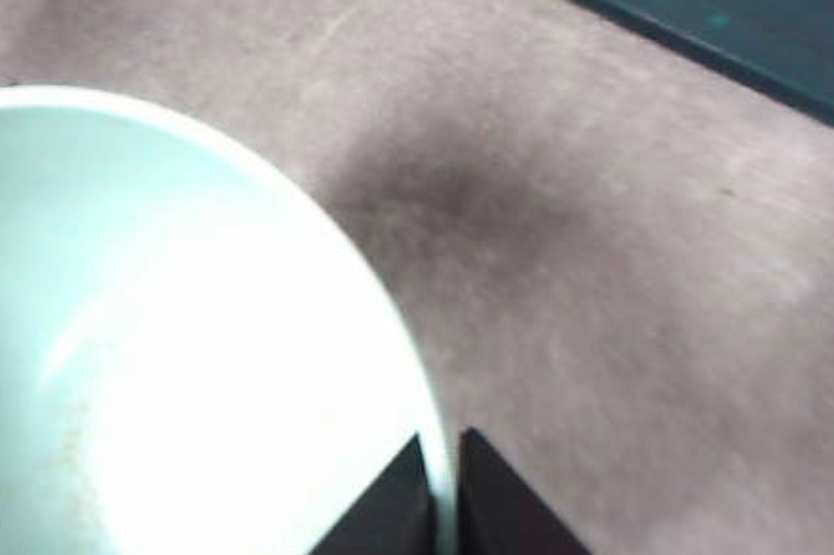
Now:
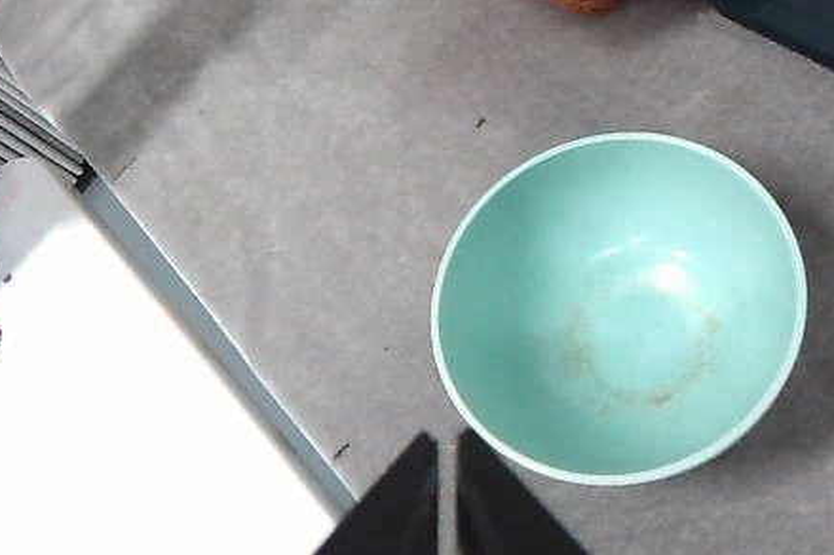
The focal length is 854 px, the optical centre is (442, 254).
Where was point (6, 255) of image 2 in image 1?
out of view
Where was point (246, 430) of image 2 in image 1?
out of view
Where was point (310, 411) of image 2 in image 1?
out of view
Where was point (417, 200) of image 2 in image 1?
out of view
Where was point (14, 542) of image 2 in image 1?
out of view
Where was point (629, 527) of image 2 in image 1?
out of view
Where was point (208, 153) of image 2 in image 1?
out of view
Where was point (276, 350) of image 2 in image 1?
out of view
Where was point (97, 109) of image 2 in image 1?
out of view
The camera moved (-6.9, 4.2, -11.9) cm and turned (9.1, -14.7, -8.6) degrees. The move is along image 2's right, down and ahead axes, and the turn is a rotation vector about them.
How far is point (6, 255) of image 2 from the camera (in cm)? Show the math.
Match in image 1: out of view, so can't triangulate
Depth ≈ 48.0 cm
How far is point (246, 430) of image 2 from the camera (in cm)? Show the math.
Match in image 1: out of view, so can't triangulate
Depth ≈ 37.3 cm
